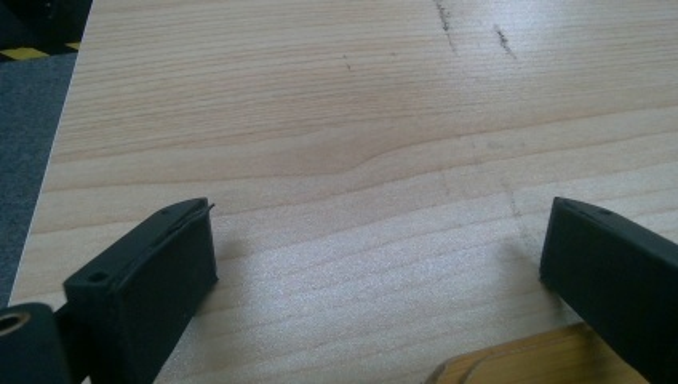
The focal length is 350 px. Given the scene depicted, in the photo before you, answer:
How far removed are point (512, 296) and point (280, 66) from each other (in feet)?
0.365

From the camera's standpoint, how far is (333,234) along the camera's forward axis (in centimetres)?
10.3

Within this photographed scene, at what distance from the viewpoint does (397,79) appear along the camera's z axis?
130mm

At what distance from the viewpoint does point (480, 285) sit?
3.75 inches

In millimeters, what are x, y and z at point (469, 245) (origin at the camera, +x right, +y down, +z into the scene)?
(38, 16, 100)

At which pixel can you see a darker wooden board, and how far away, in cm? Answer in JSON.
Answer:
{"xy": [512, 364], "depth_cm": 8.0}

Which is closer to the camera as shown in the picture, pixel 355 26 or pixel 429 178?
pixel 429 178

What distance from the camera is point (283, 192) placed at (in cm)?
10.9

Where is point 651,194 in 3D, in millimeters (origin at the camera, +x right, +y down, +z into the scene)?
(97, 1, 107)

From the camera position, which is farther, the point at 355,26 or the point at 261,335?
the point at 355,26

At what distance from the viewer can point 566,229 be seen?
7.8 cm

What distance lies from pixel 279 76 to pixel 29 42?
1324 mm

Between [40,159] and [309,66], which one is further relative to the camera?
[40,159]

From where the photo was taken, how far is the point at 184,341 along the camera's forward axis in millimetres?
90

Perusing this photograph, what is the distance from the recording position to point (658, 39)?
5.41 inches

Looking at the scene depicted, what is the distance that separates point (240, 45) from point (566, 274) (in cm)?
13.4

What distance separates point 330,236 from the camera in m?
0.102

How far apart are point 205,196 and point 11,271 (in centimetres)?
92.6

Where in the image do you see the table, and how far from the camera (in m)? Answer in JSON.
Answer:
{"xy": [336, 120], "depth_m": 0.121}
